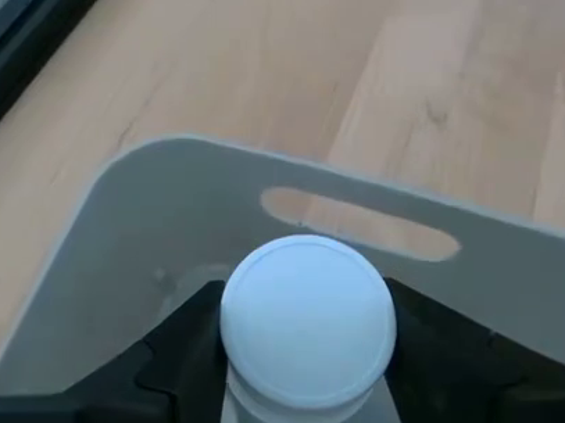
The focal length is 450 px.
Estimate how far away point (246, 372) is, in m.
0.09
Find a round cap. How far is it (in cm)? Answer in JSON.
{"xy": [308, 319], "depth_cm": 8.8}
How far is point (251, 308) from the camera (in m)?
0.09
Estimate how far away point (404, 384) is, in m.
0.09
